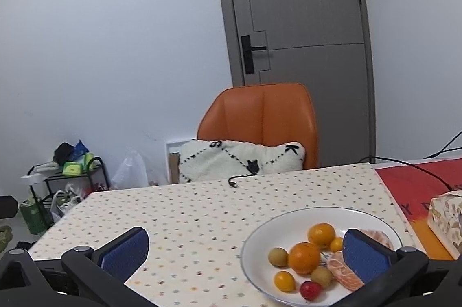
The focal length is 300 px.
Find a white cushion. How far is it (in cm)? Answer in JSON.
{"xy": [239, 159], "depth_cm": 106.7}
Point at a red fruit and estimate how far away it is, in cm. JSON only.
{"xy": [311, 290], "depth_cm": 32.0}
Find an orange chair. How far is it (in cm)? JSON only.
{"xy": [263, 121], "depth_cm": 116.3}
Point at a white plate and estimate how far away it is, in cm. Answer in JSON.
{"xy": [259, 243], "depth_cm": 41.9}
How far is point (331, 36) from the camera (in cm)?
173.8
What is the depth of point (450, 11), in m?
0.822
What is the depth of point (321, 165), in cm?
202.9
